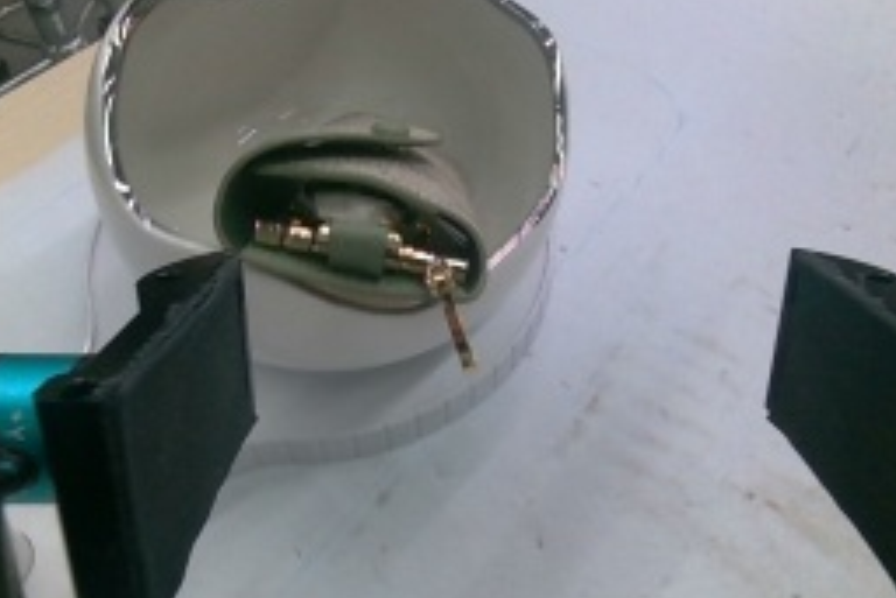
(1) How much is the width of the grey-green pouch?
A. 11.7 cm B. 5.8 cm
Solution: B
(2) Depth reading at the grey-green pouch?
A. 8.2 cm B. 17.0 cm
Solution: B
